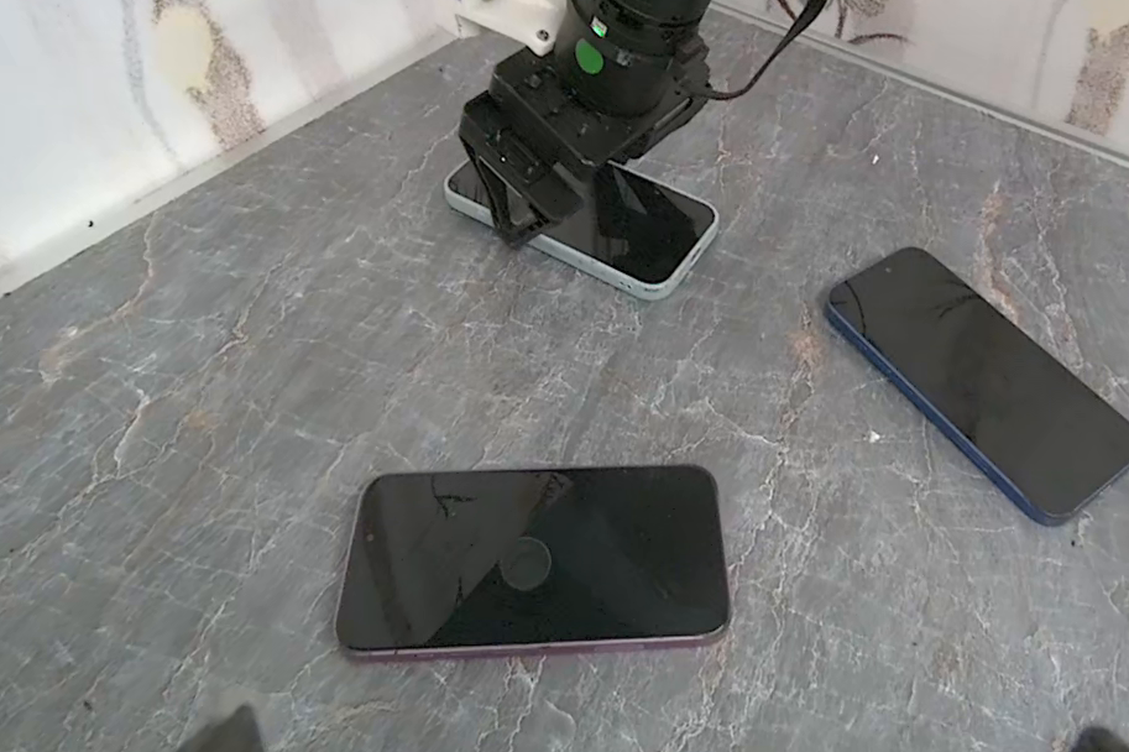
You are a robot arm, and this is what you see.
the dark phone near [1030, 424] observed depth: 37.4 centimeters.
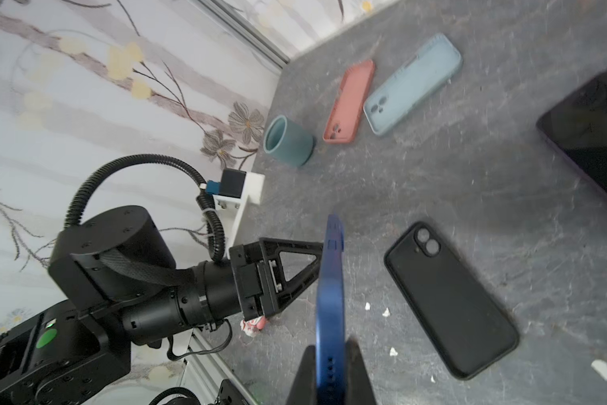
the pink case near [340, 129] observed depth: 50.1 centimeters.
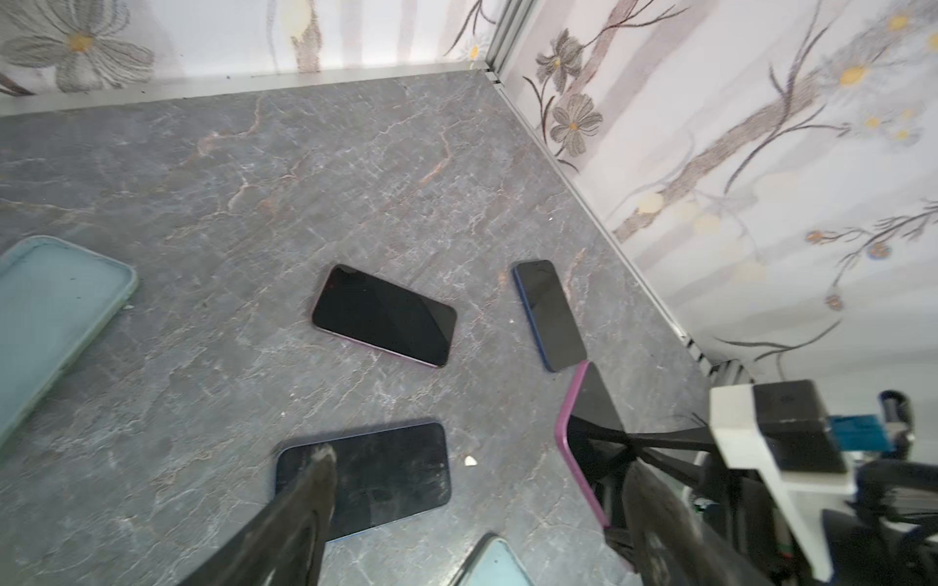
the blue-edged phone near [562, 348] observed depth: 43.7 centimeters.
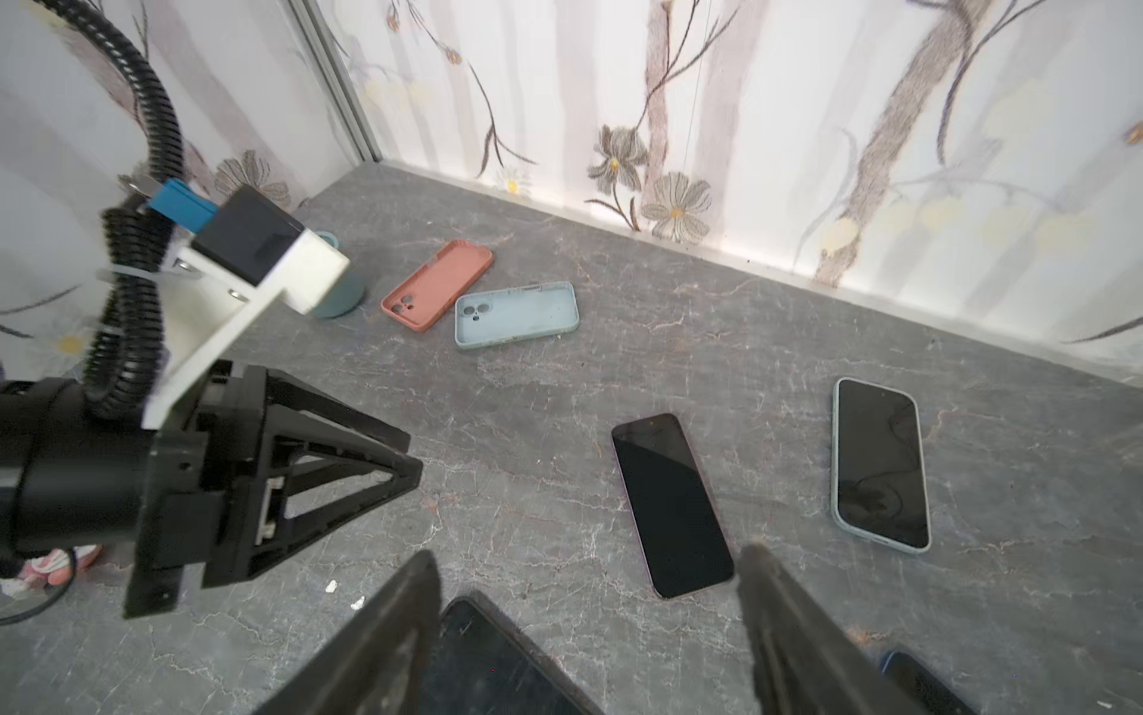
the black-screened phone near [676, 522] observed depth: 35.0 centimeters.
